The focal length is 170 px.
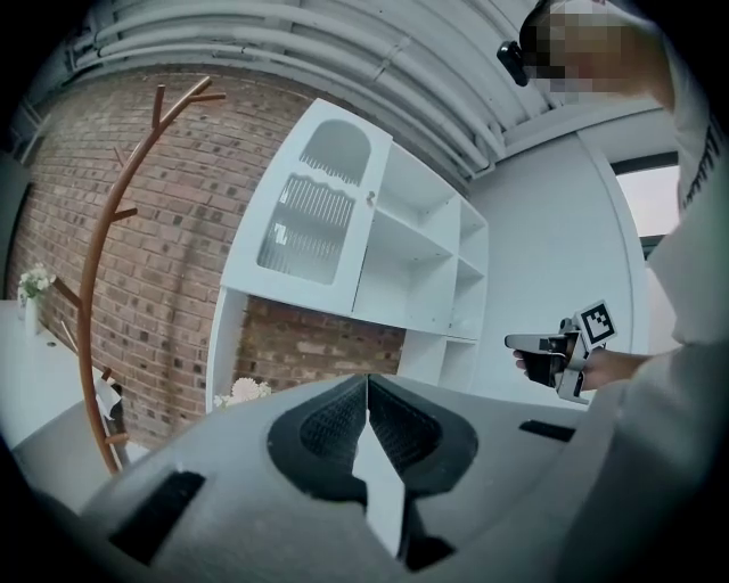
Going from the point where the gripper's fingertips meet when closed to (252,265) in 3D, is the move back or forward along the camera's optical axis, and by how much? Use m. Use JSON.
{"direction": "forward", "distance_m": 0.207}

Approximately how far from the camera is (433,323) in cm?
65.1

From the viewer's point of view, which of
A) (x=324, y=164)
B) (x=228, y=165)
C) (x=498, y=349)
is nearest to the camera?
(x=324, y=164)

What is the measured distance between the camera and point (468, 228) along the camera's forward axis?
87.6cm

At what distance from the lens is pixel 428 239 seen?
0.57 m

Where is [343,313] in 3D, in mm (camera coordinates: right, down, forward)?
(-50, 53, 405)

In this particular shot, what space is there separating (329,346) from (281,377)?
0.24 m

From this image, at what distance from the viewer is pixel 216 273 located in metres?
0.52

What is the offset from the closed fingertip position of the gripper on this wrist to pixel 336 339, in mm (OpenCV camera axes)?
(-129, 159, 621)

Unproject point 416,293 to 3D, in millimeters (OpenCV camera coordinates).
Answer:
(240, 9, 777)

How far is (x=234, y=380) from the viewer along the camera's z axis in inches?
20.88

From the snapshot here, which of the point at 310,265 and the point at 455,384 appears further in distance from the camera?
the point at 455,384

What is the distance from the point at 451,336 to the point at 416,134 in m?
1.43

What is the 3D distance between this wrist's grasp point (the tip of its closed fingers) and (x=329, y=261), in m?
0.33

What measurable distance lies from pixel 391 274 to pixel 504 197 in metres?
1.19

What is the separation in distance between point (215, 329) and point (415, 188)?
89.4 centimetres

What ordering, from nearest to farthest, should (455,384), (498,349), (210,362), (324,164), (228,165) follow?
1. (210,362)
2. (324,164)
3. (228,165)
4. (455,384)
5. (498,349)

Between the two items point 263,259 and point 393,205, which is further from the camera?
point 393,205

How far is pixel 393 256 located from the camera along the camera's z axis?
0.78m

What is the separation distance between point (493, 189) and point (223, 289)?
5.884ft

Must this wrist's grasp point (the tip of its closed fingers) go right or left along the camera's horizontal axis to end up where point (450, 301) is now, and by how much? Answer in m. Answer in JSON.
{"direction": "right", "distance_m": 0.320}

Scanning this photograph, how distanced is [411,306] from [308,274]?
1.785ft

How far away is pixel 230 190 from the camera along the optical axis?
0.53 meters

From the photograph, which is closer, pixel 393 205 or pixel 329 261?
pixel 329 261

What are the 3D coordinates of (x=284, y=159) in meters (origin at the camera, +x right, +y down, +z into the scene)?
(-0.198, -0.325, 0.341)

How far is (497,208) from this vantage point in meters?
1.06

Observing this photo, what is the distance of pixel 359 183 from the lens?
435mm
